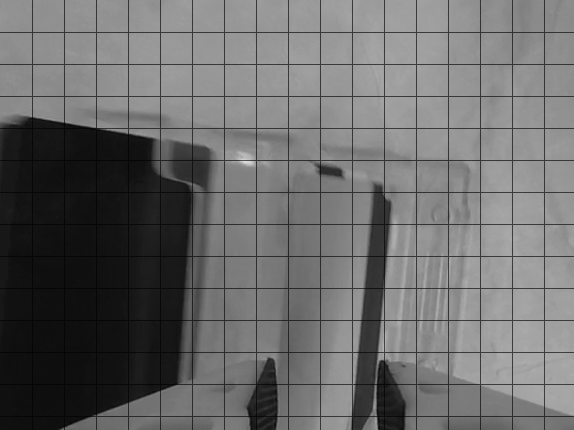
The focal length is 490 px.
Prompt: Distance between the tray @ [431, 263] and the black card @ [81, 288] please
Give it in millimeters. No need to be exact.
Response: It comes to 130 mm.

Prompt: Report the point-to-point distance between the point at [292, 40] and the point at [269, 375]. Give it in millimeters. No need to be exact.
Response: Around 157 mm, point to point.

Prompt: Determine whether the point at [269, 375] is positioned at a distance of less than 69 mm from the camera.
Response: nope

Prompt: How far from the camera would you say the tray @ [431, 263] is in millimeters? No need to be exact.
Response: Approximately 192 mm.

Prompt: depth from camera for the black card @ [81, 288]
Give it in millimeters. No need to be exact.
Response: Around 114 mm.

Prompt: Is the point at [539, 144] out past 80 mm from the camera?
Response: yep

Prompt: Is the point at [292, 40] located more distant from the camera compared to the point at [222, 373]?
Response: yep

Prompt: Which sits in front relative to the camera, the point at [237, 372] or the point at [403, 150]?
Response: I'd say the point at [237, 372].

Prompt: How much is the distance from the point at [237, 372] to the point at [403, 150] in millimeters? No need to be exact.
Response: I get 134 mm.

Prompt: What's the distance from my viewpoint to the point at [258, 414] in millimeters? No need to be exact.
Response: It's about 78 mm away.

